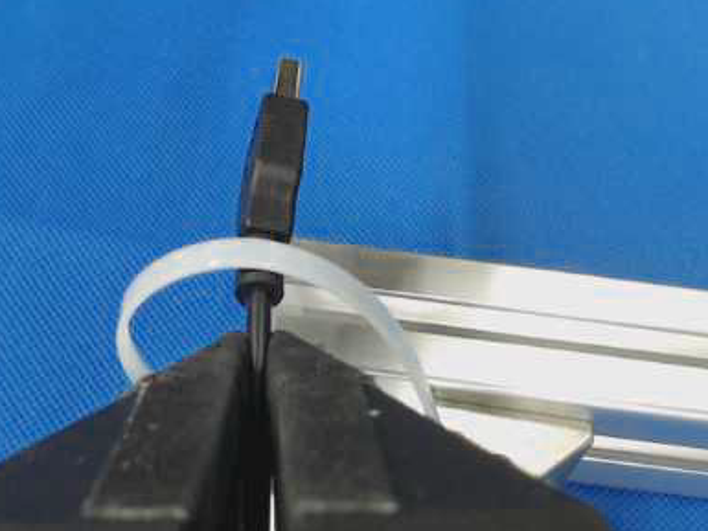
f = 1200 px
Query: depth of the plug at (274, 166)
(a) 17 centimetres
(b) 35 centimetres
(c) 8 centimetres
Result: (a) 17 centimetres
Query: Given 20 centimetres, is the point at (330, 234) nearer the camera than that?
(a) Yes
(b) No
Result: (b) No
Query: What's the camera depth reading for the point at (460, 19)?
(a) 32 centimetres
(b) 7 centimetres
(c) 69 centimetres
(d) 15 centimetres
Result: (a) 32 centimetres
